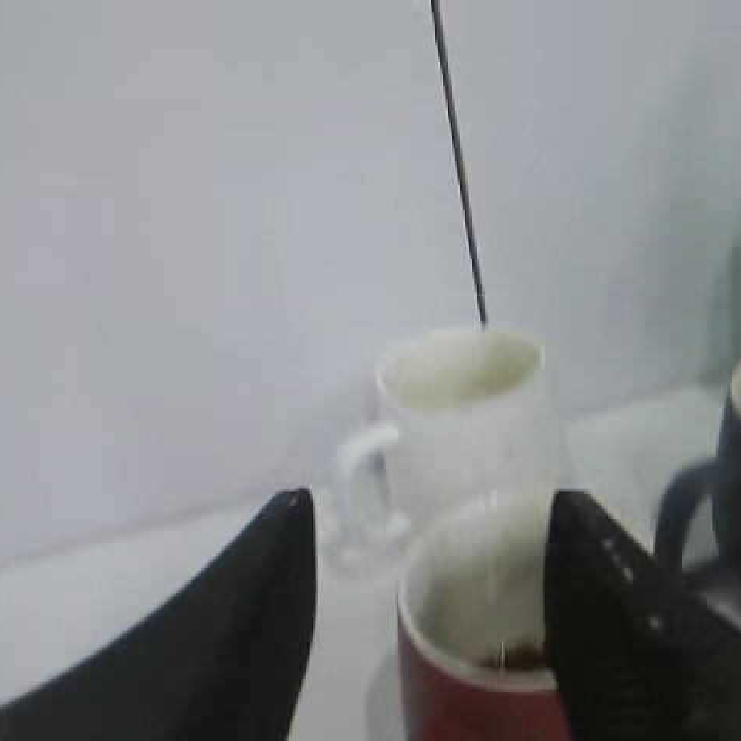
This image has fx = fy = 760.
Can you see a red cup?
yes
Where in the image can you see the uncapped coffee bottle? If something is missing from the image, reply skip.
skip
